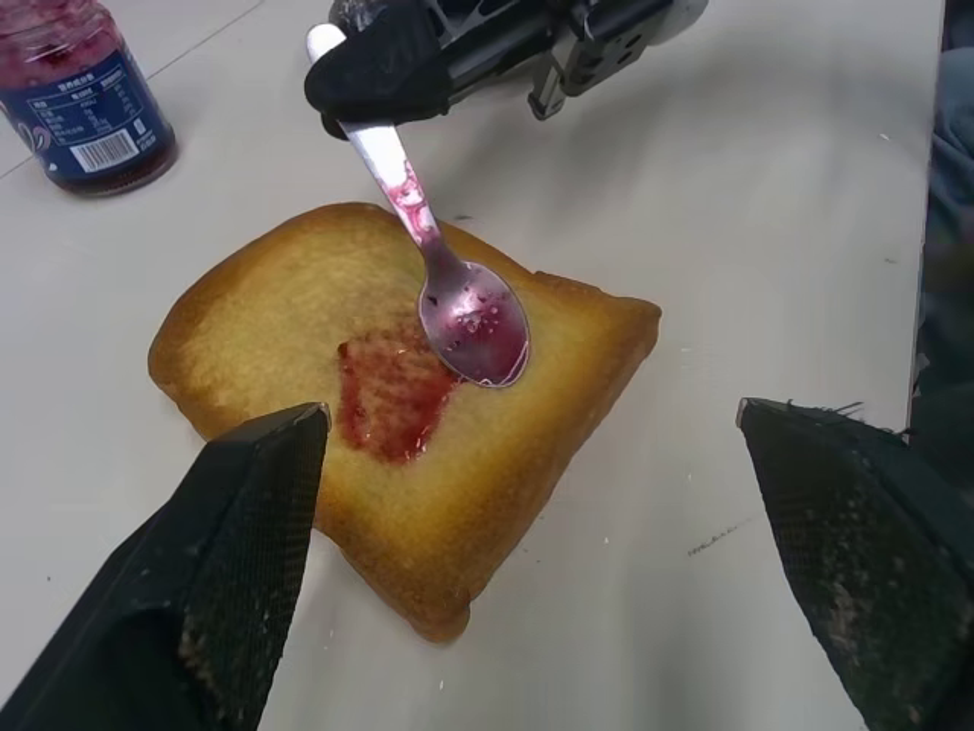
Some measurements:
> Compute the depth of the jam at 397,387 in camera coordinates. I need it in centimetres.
16.9
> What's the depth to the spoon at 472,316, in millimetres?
168
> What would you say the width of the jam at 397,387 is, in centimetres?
3.4
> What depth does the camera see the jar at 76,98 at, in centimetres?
23.9
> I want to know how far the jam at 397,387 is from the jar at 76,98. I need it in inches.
7.6
